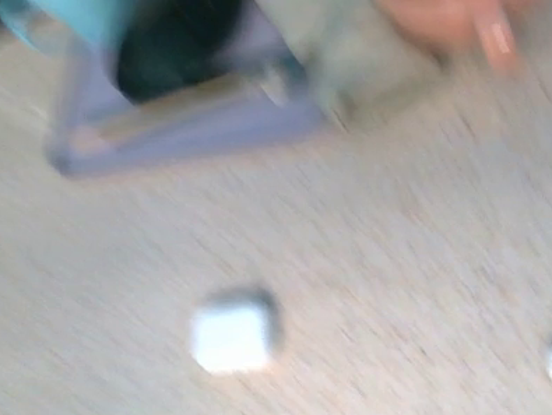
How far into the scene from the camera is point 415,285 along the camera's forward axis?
32.3 centimetres

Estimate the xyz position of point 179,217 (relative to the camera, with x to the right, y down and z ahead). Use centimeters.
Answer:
(-7.7, 0.8, 43.9)

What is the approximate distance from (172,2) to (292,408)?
378 mm

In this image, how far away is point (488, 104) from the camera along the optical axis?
34.4cm

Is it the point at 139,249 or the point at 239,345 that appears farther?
the point at 139,249

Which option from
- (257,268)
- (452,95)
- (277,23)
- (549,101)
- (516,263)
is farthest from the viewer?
(277,23)

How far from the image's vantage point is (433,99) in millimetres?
364

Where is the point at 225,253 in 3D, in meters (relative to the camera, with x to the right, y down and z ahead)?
(-0.037, 0.034, 0.402)

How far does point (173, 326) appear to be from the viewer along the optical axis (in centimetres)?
40.1

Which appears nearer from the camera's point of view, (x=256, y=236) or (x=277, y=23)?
(x=256, y=236)

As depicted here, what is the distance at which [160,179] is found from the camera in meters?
0.465

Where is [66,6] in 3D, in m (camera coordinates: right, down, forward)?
(-0.193, -0.184, 0.515)

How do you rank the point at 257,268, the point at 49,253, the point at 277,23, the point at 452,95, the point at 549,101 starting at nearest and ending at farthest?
the point at 549,101, the point at 452,95, the point at 257,268, the point at 277,23, the point at 49,253

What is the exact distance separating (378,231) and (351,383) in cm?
9.6

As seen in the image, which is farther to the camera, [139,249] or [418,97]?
[139,249]

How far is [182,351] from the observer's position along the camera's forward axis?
38.9cm

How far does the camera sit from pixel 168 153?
1.533 feet

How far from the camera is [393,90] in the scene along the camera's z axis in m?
0.352

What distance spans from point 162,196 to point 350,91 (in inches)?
7.43

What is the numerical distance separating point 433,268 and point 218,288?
0.506 feet

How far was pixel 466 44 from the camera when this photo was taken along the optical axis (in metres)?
0.335

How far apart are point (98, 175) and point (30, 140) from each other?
13.5 centimetres

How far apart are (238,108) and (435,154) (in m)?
0.167
